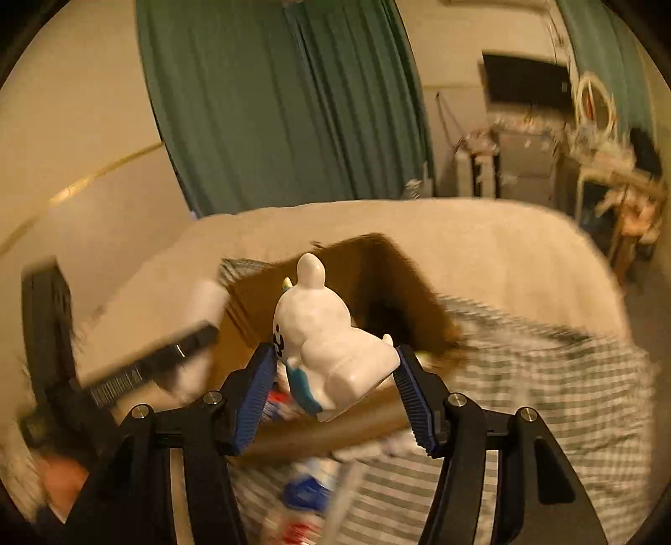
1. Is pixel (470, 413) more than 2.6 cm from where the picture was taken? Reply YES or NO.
YES
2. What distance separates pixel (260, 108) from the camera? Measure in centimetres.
143 cm
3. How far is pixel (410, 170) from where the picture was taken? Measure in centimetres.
214 cm
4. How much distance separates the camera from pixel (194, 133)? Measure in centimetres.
104 cm
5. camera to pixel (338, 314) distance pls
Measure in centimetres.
10 cm
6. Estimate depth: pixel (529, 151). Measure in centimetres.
121 cm
